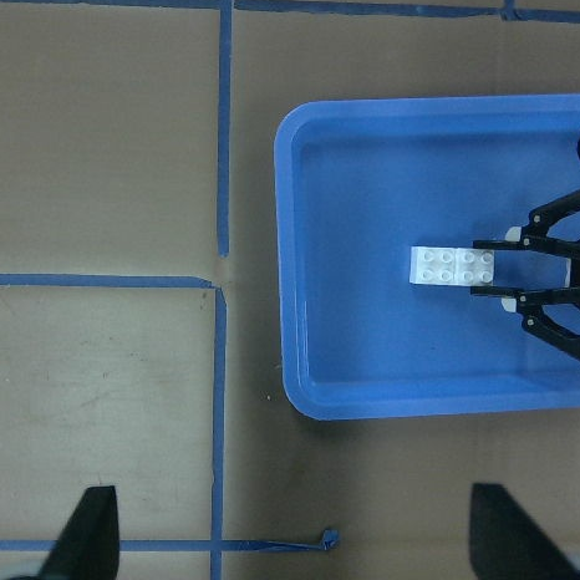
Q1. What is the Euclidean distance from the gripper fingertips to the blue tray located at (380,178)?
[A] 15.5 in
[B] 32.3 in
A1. A

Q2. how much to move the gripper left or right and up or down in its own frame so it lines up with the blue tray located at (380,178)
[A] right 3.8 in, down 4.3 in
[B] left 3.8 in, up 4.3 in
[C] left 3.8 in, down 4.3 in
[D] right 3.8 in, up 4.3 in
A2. D

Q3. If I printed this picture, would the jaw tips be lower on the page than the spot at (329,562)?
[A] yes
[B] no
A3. B

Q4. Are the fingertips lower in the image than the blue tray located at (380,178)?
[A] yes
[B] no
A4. A

